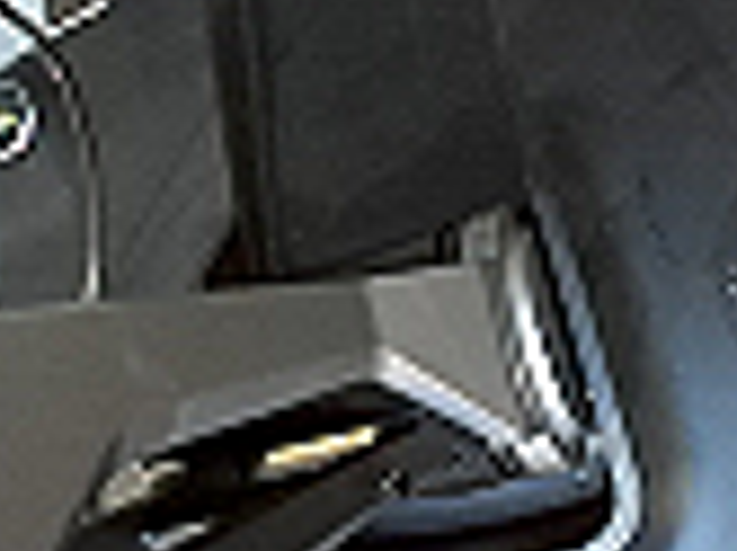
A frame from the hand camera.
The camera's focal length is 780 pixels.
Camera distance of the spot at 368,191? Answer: 48.3 centimeters or so.
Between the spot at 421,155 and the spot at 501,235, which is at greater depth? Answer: That would be the spot at 421,155.
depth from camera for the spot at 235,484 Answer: I'd estimate 28.2 centimeters.
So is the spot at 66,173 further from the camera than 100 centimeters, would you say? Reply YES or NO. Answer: NO
